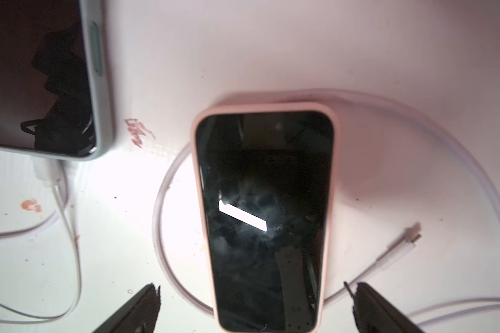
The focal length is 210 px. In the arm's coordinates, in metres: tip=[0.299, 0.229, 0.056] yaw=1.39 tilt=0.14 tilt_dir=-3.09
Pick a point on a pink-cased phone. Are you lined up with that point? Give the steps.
Pink-cased phone: at (264, 221)
Where the gripper would land: (255, 248)
Error right in the picture ≈ 0.005 m
Error up in the picture ≈ 0.018 m
Picture right, in the arm's axes = (cos(yaw), sin(yaw)) = (cos(1.39), sin(1.39)) = (0.180, 0.984)
Picture up, in the arm's axes = (-sin(yaw), cos(yaw)) = (-0.984, 0.180)
Move = error right * picture right + error up * picture up = 0.005 * (0.180, 0.984) + 0.018 * (-0.984, 0.180) = (-0.017, 0.008) m
Goal = tip + move = (0.299, 0.229) + (-0.017, 0.008) = (0.282, 0.237) m
Length of the move = sqrt((-0.017)^2 + 0.008^2) = 0.019 m
Lined up (within 0.02 m)? 0.019 < 0.02, so yes
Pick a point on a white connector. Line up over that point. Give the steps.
White connector: at (46, 172)
Where the gripper would land: (255, 248)
Error right in the picture ≈ -0.119 m
Error up in the picture ≈ 0.043 m
Picture right, in the arm's axes = (cos(yaw), sin(yaw)) = (cos(1.39), sin(1.39)) = (0.180, 0.984)
Picture up, in the arm's axes = (-sin(yaw), cos(yaw)) = (-0.984, 0.180)
Move = error right * picture right + error up * picture up = -0.119 * (0.180, 0.984) + 0.043 * (-0.984, 0.180) = (-0.064, -0.109) m
Goal = tip + move = (0.299, 0.229) + (-0.064, -0.109) = (0.235, 0.120) m
Length of the move = sqrt((-0.064)^2 + (-0.109)^2) = 0.126 m
Already lined up (within 0.02 m)? 0.126 >= 0.02, so no
